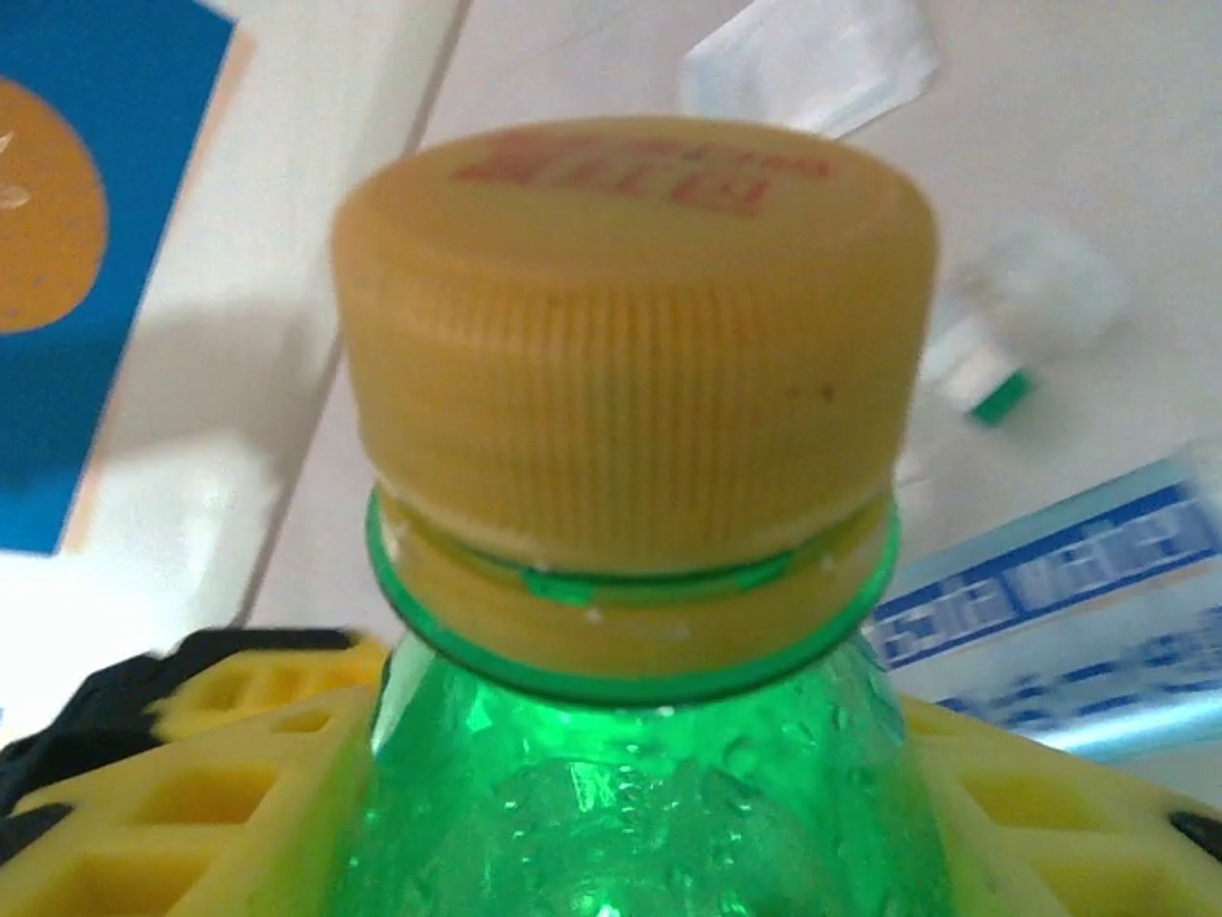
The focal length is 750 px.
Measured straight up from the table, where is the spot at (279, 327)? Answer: roughly 30 millimetres
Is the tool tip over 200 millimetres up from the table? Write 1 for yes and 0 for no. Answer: 0
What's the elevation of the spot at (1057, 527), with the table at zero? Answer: roughly 56 millimetres
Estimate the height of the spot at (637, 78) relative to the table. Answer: roughly 0 millimetres
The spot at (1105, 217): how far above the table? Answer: roughly 0 millimetres
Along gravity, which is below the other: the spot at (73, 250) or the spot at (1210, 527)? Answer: the spot at (1210, 527)
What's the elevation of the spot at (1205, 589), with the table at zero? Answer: roughly 57 millimetres
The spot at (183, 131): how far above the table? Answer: roughly 136 millimetres
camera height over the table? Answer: roughly 243 millimetres
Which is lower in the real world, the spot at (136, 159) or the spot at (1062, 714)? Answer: the spot at (1062, 714)
